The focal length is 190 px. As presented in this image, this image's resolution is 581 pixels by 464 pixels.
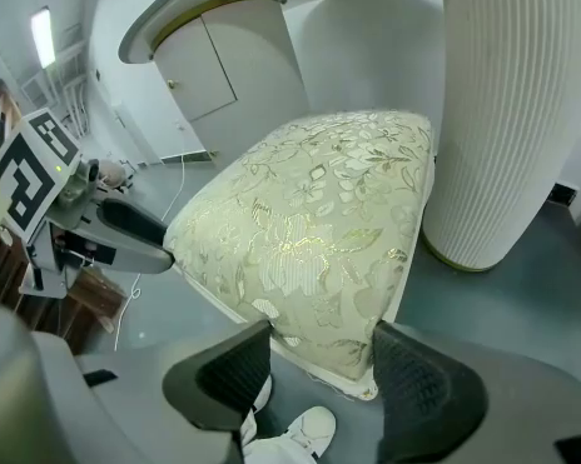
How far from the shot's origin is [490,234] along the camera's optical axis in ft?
0.846

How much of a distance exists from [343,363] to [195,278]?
0.403 feet

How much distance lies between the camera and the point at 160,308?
0.735m

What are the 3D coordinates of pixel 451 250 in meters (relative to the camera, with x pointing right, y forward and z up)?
(0.404, 0.371, -0.048)

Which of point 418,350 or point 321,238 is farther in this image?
point 321,238

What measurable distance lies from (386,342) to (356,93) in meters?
0.853

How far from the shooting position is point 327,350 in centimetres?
8.5

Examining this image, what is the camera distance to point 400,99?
53.6cm

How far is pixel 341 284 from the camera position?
93mm

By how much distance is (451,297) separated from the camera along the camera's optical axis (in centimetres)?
36.6

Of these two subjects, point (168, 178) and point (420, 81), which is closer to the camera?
point (420, 81)

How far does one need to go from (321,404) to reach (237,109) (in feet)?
2.506

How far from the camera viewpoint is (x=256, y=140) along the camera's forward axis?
499 millimetres

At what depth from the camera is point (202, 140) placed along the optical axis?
52.1cm

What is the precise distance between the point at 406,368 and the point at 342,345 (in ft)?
0.113

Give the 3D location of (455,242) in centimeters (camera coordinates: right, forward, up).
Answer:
(39.0, 34.7, -2.4)

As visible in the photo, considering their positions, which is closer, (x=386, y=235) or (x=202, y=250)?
(x=386, y=235)

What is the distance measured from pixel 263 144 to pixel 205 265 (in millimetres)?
148

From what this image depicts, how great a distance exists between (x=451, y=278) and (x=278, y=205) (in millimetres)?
532

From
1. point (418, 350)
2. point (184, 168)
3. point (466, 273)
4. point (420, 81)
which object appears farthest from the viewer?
point (184, 168)

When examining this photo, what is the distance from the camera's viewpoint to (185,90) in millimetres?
386

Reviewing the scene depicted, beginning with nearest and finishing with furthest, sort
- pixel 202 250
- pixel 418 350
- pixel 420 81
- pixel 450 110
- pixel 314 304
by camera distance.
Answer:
pixel 418 350 → pixel 314 304 → pixel 202 250 → pixel 450 110 → pixel 420 81

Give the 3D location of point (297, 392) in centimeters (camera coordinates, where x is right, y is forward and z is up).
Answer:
(0.3, 39.8, -41.0)
